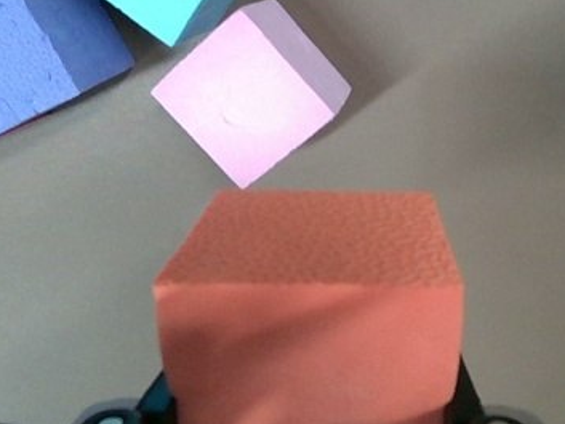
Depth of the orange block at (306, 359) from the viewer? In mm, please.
approx. 126 mm

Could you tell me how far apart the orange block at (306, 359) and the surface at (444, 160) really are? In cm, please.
approx. 23.0 cm

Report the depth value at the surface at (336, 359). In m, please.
approx. 0.125 m

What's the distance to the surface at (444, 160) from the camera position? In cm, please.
approx. 33.2 cm

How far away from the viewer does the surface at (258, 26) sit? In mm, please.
approx. 270 mm

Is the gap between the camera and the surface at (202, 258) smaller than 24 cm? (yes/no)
yes

